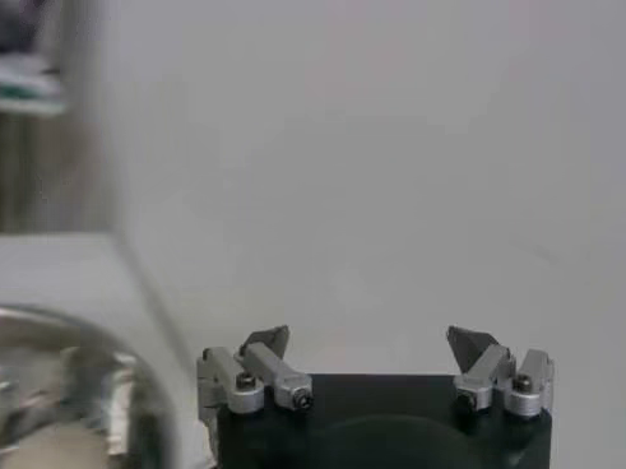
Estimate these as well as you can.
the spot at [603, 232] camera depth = 251 millimeters
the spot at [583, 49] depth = 258 millimeters
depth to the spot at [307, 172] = 457 millimeters
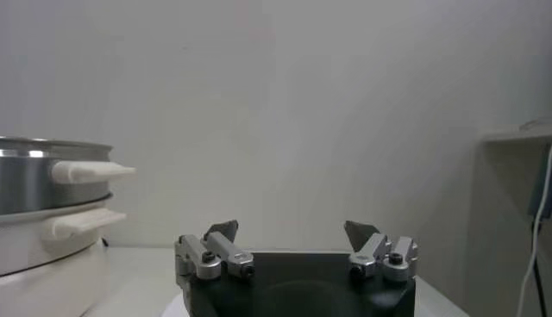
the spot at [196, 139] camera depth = 653 millimeters
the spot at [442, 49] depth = 672 millimeters
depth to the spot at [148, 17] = 654 millimeters
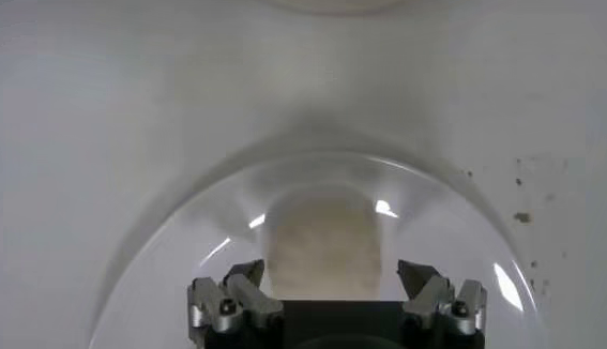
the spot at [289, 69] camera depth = 266 millimeters
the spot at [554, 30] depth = 292 millimeters
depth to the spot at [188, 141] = 253 millimeters
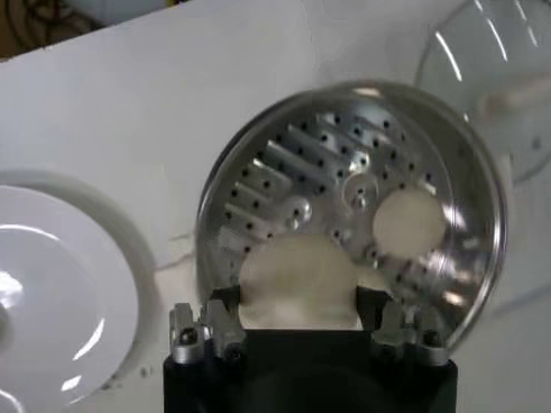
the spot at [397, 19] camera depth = 502 millimeters
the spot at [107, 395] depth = 538 millimeters
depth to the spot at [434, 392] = 128 millimeters
